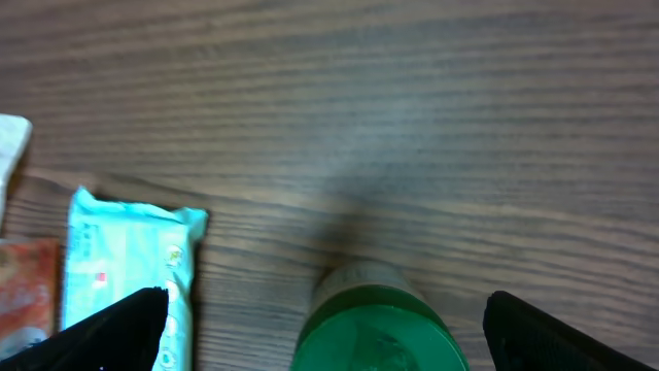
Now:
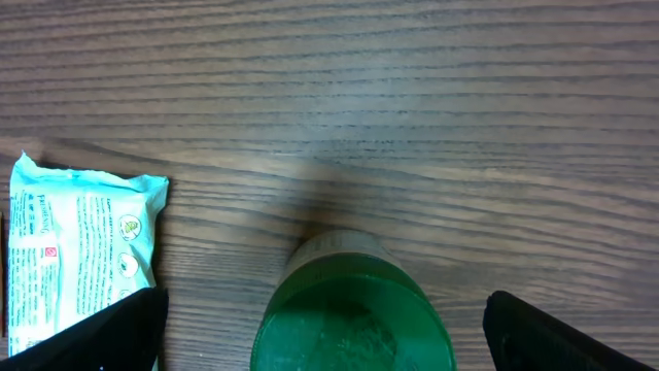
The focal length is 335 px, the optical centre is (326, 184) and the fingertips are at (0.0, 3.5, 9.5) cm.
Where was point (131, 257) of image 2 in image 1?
[173, 283]
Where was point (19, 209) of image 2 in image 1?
[76, 237]
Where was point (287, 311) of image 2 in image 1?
[320, 339]
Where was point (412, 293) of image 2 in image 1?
[434, 323]
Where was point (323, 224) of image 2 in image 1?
[348, 255]
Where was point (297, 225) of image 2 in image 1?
[323, 255]
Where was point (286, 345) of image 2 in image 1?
[319, 370]
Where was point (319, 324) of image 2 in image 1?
[350, 351]
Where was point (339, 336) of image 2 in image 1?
[367, 363]
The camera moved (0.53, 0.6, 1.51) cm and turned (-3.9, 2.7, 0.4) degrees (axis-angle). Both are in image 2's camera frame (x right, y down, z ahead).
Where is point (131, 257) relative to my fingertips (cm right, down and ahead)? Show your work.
In image 1: (173, 283)
Lens distortion: small
Without the rotation = (173, 283) rotated by (3.9, -2.7, -0.4) degrees = (157, 262)
Parallax in x = 157 - 131 = 26 px
Pixels from centre = 157 - 326 = -169 px
Depth = (focal length * move right - pixels from centre * move ahead) / parallax = (335 * 0.53 - (-169) * 1.51) / 26 = (177.55 - (-255.19)) / 26 = 432.74 / 26 = 16.6 cm
Right of the camera = (x - centre x) * depth / focal length = (131 - 326) * 16.6 / 335 = -9.7 cm
Down from the camera = (y - centre y) * depth / focal length = (257 - 184) * 16.6 / 335 = 3.6 cm
From the fingertips = (right, down, depth) - fingertips = (-9.7, 3.6, 16.6) - (0.0, 3.5, 9.5) = (-9.7, 0.1, 7.1) cm
If I closed now, would that point be between the fingertips? no
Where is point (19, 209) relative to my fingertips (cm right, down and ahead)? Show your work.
In image 1: (76, 237)
Lens distortion: small
Without the rotation = (76, 237) rotated by (3.9, -2.7, -0.4) degrees = (53, 217)
Parallax in x = 53 - 19 = 34 px
Pixels from centre = 53 - 326 = -273 px
Depth = (focal length * move right - pixels from centre * move ahead) / parallax = (335 * 0.53 - (-273) * 1.51) / 34 = (177.55 - (-412.23)) / 34 = 589.78 / 34 = 17.3 cm
Right of the camera ≈ -16.1 cm
Down from the camera ≈ 1.3 cm
From the fingertips = (right, down, depth) - fingertips = (-16.1, 1.3, 17.3) - (0.0, 3.5, 9.5) = (-16.1, -2.2, 7.8) cm
If I closed now, would that point be between the fingertips? no
